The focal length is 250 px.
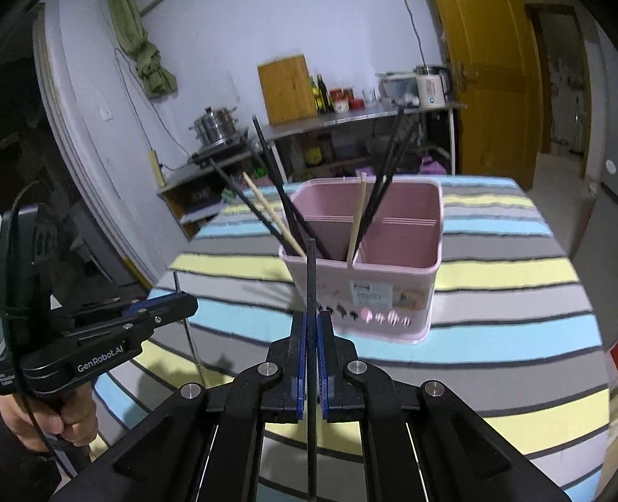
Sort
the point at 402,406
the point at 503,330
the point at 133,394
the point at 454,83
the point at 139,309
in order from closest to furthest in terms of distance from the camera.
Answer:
the point at 402,406, the point at 139,309, the point at 503,330, the point at 133,394, the point at 454,83

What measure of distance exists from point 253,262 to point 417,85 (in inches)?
52.20

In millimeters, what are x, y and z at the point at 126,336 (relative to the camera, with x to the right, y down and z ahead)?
(-103, 48, 106)

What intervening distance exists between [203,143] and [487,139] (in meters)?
1.787

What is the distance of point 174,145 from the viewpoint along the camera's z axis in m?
1.455

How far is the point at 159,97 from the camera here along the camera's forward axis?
126.7 cm

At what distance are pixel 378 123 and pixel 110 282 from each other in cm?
250.9

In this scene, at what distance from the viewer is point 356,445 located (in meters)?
0.173

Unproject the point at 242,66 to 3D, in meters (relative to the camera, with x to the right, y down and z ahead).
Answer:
(-0.431, -1.199, 1.244)

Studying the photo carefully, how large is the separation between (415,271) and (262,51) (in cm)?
168.2

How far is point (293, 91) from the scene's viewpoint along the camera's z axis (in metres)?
1.322

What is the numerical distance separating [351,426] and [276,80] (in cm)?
167.9

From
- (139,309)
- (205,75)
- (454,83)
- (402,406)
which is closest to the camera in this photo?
(402,406)

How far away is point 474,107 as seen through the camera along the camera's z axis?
106.6 cm

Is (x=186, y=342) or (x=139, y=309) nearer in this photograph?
(x=139, y=309)

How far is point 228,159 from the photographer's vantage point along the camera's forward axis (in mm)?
1178

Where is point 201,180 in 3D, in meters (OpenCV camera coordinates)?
(-0.674, -0.445, 1.411)

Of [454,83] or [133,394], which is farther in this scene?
[454,83]

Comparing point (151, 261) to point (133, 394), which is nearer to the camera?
point (133, 394)

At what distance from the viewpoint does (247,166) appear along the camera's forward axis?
1.294 metres

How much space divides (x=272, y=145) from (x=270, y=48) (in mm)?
751

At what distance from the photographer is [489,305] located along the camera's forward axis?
23.1 centimetres

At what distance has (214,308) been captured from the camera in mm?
357
